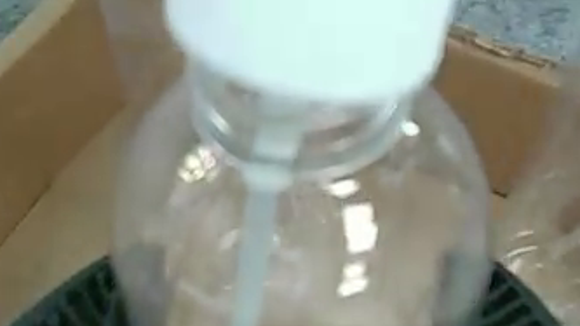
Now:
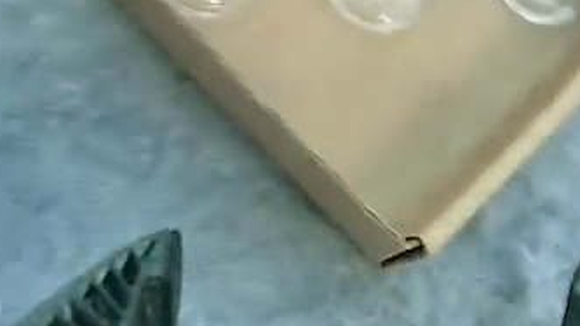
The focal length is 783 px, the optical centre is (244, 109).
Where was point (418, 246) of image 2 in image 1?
out of view
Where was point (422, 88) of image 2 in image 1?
out of view
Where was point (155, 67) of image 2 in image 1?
out of view
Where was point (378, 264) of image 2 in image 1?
out of view
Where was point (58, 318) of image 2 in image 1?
on the gripper
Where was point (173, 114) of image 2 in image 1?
out of view
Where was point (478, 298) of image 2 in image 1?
out of view
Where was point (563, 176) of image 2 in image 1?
out of view
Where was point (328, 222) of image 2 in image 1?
out of view
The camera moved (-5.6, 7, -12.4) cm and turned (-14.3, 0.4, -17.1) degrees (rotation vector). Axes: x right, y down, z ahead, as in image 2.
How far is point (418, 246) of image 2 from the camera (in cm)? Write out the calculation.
Match in image 1: out of view, so can't triangulate
Estimated depth ≈ 21.9 cm
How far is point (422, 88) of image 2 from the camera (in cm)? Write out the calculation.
Match in image 1: out of view, so can't triangulate
Estimated depth ≈ 27.3 cm
